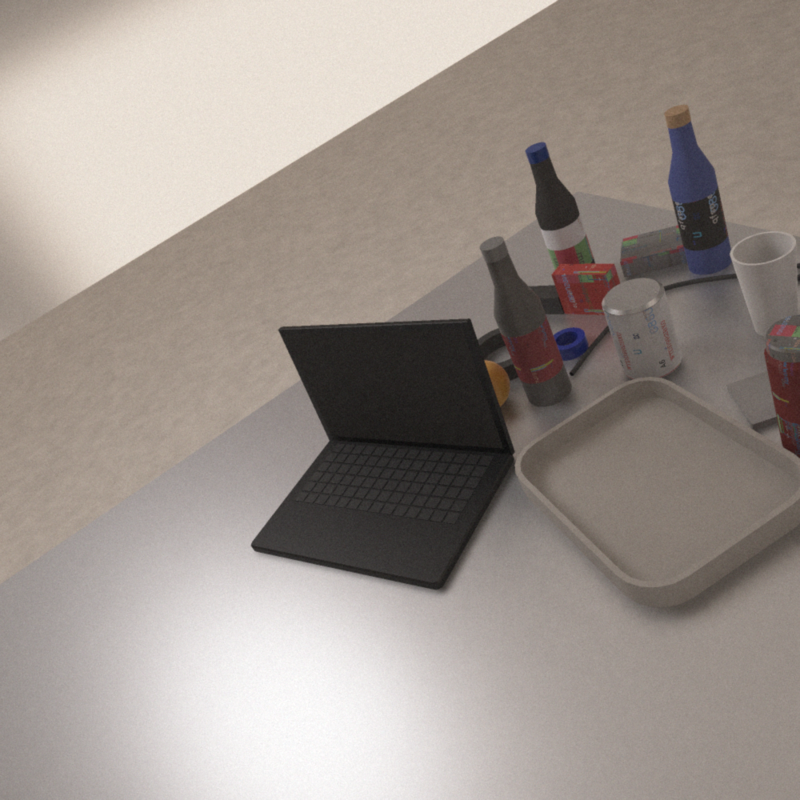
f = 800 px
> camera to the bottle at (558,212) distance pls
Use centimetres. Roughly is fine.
115
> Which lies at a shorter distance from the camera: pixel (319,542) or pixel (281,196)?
pixel (319,542)
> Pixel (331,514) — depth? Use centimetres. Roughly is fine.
103
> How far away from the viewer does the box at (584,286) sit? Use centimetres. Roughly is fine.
114
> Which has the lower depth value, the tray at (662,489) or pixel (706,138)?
tray at (662,489)
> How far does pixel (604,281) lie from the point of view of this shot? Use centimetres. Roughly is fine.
111
